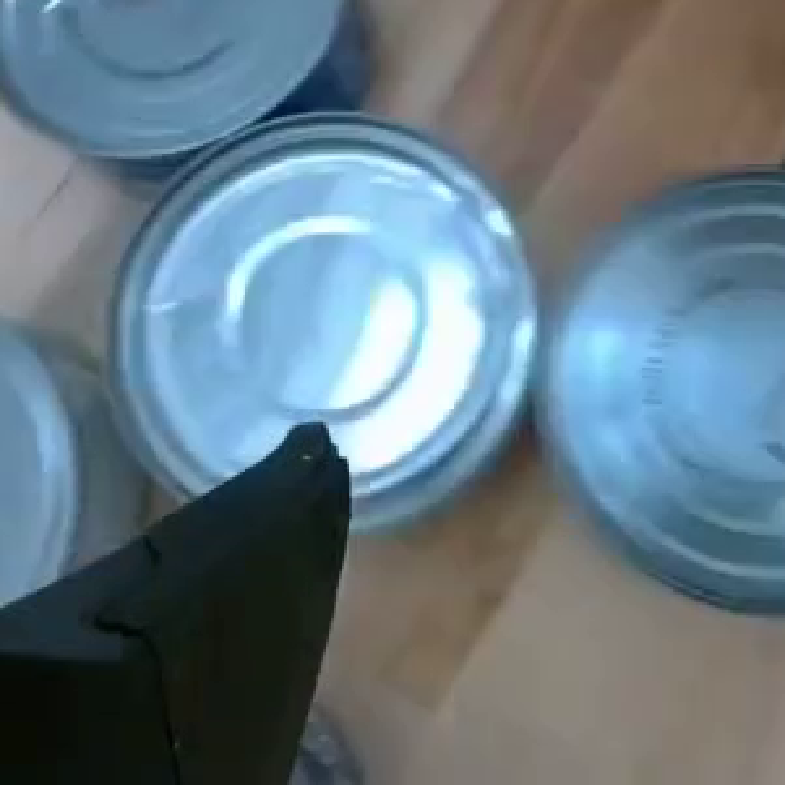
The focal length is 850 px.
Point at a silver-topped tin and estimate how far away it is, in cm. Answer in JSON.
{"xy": [324, 303], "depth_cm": 17.1}
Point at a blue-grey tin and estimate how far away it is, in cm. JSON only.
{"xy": [168, 27], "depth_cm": 18.7}
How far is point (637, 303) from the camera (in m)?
0.169
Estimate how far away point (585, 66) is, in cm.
21.2
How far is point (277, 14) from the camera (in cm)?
18.6
